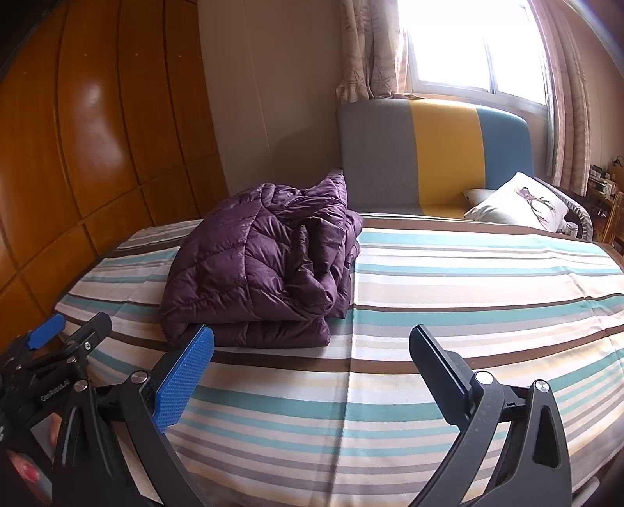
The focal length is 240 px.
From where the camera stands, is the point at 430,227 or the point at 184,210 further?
the point at 184,210

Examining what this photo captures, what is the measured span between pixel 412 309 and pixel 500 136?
1.216 meters

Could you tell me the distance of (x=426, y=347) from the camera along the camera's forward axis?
87 millimetres

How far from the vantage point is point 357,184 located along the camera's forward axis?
111.3cm

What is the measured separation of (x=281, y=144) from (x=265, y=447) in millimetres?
1574

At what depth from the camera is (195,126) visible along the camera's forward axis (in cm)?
124.7

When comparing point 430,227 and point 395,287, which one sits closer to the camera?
point 395,287

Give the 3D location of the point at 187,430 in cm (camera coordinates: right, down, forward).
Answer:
(-11.5, 15.8, 15.3)

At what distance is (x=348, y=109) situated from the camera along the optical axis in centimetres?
100.9

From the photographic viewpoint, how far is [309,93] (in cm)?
120.8

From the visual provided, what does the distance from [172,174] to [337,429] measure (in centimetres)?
143.2

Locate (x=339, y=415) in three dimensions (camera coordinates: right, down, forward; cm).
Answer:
(2.2, 13.2, 16.7)

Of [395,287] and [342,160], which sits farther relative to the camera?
[342,160]

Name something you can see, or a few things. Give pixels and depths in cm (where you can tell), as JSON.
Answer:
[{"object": "striped bedspread", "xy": [488, 281], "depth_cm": 27.0}, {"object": "white pillow", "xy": [519, 203]}]

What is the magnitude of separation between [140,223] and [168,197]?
24.9cm

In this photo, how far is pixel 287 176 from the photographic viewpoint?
1530 millimetres

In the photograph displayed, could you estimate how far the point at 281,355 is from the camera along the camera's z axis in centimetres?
22.9

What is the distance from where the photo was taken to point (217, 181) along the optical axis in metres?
1.555
